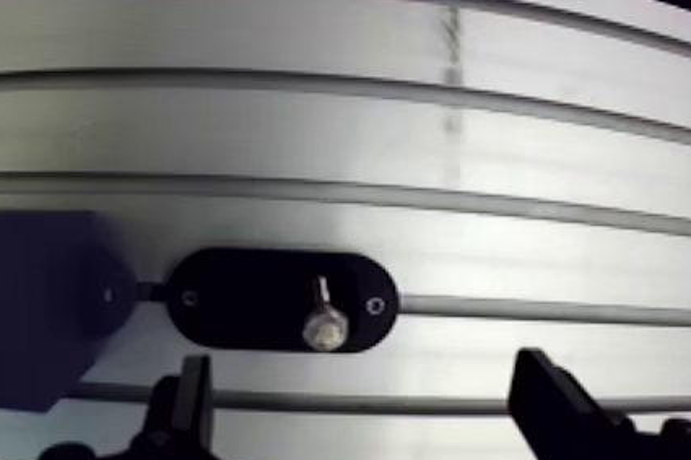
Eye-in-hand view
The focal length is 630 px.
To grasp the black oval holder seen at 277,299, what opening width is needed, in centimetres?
4.5
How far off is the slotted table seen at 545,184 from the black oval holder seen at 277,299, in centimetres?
14.3
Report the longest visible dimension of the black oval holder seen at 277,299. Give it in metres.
0.109
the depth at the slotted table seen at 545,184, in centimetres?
27.7
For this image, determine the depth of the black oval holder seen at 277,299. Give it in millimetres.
276
